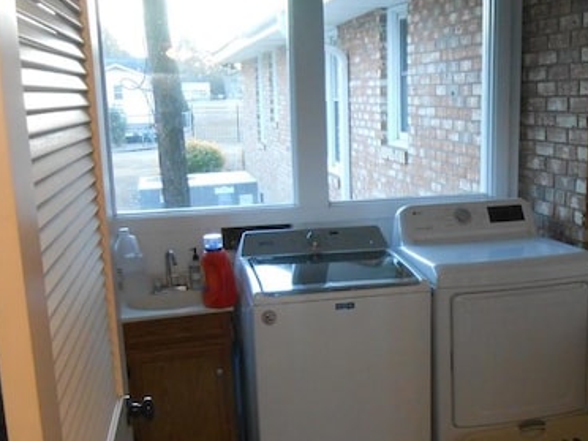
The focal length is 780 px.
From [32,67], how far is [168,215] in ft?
8.23

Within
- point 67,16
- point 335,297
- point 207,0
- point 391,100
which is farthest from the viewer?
point 391,100

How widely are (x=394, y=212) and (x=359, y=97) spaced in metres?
1.24

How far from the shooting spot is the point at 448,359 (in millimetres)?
2952

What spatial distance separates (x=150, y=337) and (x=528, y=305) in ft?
4.95

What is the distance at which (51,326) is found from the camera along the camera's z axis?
3.38 ft

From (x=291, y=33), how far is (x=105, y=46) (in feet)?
2.62

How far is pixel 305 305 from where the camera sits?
2818 millimetres

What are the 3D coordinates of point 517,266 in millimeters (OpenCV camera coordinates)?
(865, 176, 2952)

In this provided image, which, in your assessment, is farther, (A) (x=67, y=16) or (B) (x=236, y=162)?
(B) (x=236, y=162)

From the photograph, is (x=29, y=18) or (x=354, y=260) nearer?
(x=29, y=18)

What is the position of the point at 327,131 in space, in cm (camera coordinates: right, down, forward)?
(16, -41, 368)

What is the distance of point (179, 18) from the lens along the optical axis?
349cm

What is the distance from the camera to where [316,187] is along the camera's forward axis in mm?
3657

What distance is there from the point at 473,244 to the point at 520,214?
12.5 inches

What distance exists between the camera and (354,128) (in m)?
4.51

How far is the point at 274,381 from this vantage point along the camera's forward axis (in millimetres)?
2846

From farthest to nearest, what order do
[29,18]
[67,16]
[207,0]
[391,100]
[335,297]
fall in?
[391,100]
[207,0]
[335,297]
[67,16]
[29,18]

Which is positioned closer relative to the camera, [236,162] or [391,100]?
[236,162]

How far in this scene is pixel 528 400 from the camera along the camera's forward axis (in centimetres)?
301

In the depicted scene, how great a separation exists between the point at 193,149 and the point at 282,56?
1.96 ft

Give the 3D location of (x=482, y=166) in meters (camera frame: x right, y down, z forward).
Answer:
(0.95, -0.27, 3.88)

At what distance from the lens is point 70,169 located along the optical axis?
1.27 m
